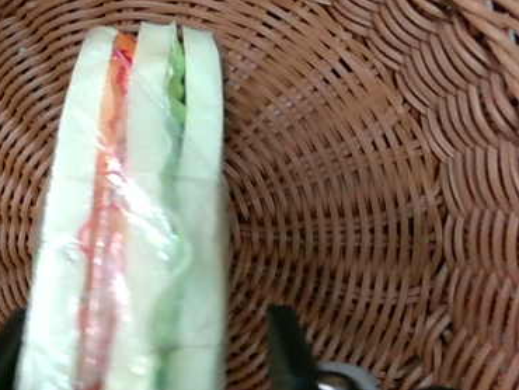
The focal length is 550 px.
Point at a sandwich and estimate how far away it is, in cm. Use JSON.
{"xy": [119, 371], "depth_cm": 12.8}
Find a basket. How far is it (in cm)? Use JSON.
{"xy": [422, 199], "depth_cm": 18.6}
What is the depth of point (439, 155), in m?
0.180
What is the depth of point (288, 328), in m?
0.137
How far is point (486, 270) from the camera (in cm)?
16.9
